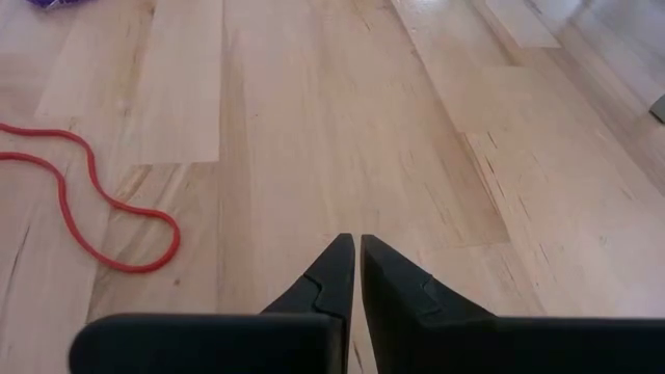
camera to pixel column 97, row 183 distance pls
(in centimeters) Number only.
15.4
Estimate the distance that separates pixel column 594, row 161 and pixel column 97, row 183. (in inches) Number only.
10.9
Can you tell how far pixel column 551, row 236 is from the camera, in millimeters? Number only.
170
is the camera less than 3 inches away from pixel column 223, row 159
no
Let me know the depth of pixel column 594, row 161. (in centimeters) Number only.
20.6
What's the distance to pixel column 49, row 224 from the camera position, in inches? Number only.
5.5
